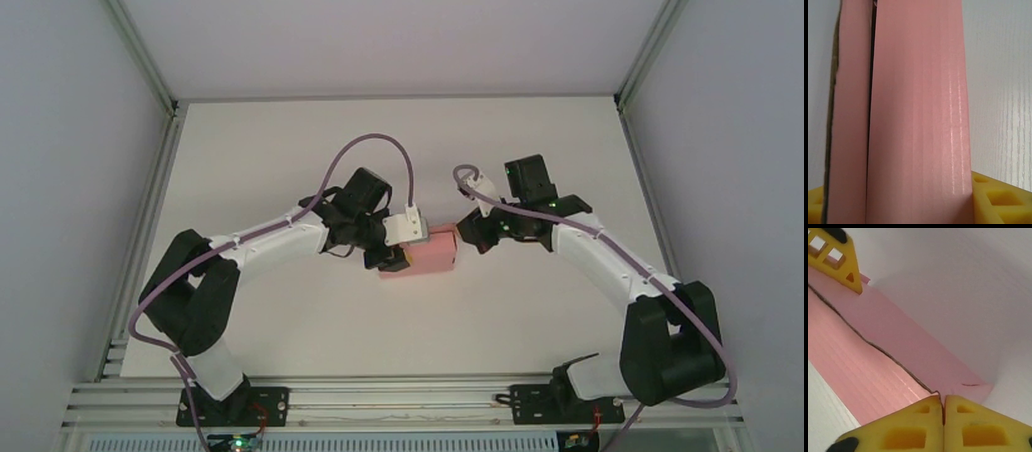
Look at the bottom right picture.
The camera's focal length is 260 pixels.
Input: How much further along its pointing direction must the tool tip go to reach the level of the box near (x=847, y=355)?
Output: Approx. 0.031 meters.
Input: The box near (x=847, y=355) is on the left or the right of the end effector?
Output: My answer: left.
